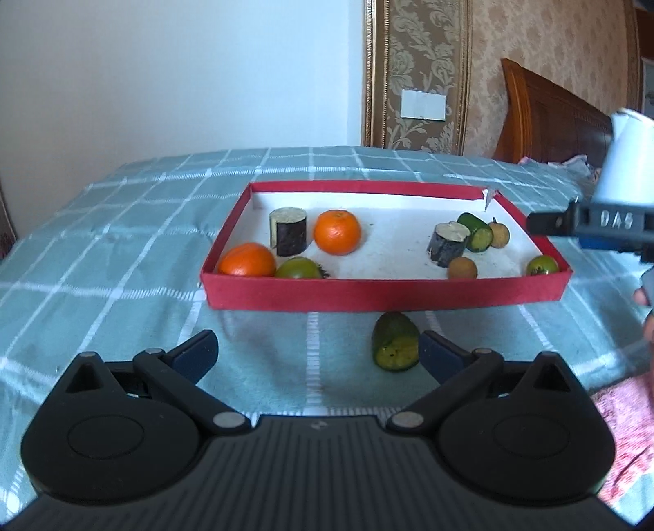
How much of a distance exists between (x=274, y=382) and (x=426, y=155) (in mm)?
594

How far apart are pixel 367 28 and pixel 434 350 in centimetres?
85.2

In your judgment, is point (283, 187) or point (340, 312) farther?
point (283, 187)

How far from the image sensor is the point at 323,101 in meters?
0.82

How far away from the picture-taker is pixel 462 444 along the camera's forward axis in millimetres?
48

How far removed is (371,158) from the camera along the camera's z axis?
560 mm

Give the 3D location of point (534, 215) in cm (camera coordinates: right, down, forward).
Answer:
(15.6, -3.1, 17.9)

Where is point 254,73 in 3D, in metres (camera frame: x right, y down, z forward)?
(-0.179, -0.514, 0.724)

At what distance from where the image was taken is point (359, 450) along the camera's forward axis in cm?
5.1

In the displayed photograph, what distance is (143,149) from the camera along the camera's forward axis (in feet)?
2.42

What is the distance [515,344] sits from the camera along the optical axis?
185 millimetres

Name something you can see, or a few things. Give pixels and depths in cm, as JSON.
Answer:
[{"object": "red box", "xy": [384, 293], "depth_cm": 20.4}, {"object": "checked bedspread", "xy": [123, 229], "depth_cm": 32.5}]

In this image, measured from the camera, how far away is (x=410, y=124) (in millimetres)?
846

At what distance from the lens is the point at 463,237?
0.820ft

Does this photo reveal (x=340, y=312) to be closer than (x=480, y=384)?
No

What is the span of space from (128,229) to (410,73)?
844 millimetres

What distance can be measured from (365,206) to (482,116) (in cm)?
96.4

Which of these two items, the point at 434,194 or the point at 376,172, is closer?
the point at 434,194
